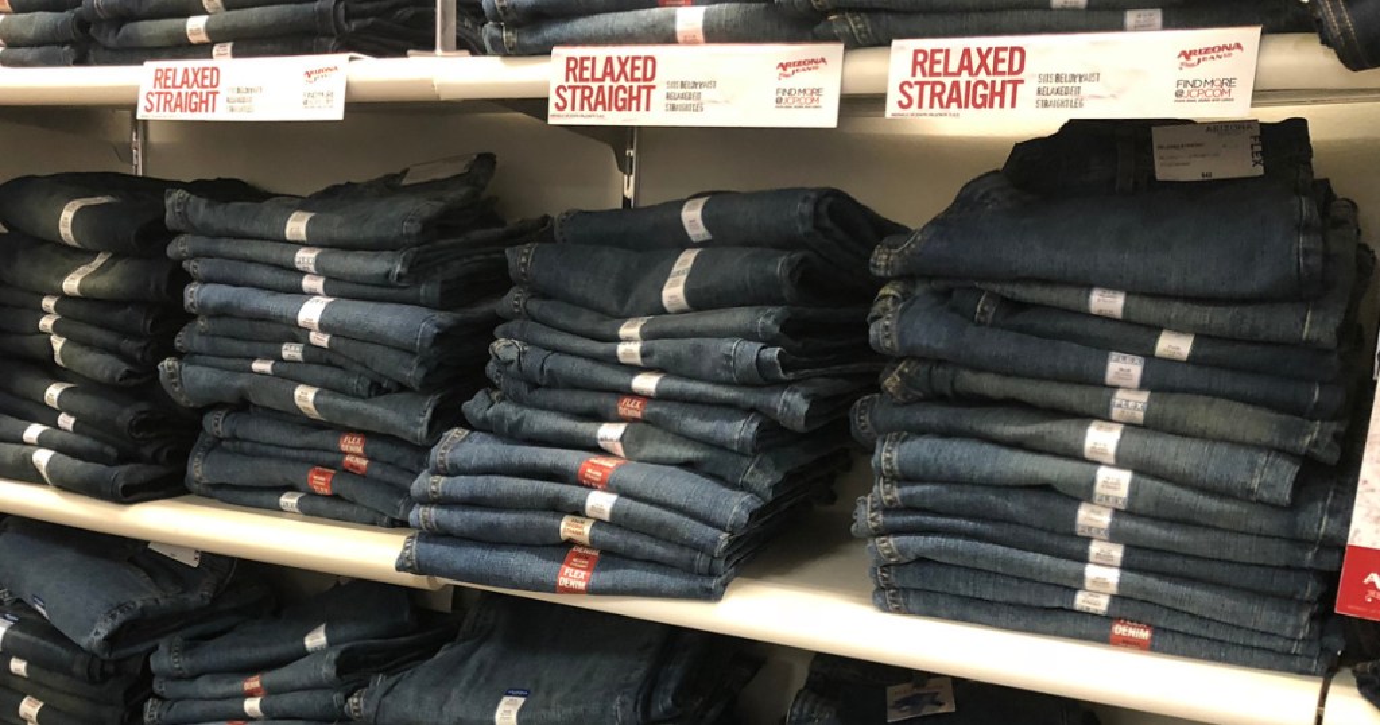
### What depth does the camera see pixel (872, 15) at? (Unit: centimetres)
119.2 centimetres

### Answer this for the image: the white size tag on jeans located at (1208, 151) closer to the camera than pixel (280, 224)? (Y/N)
Y

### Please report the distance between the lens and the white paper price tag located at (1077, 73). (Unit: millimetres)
1114 millimetres

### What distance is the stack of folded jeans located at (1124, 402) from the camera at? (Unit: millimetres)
1185 millimetres

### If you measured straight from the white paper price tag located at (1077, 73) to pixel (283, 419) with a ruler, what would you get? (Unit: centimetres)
86.4 centimetres

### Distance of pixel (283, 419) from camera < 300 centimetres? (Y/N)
Y

